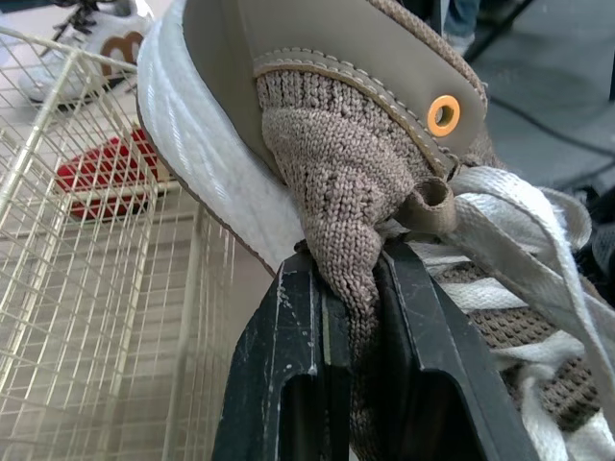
What's the camera depth reading for the top eyelet at (443, 115)? Roughly is fine.
88mm.
Camera-to-spot at (522, 337) range? Roughly is fine.
94mm.
How far is the spot at (174, 102) beyond the spot at (465, 111) as seen from the camera? Roughly is fine.
28mm.
What's the range from the camera to the spot at (282, 167)? Roughly is fine.
85mm.
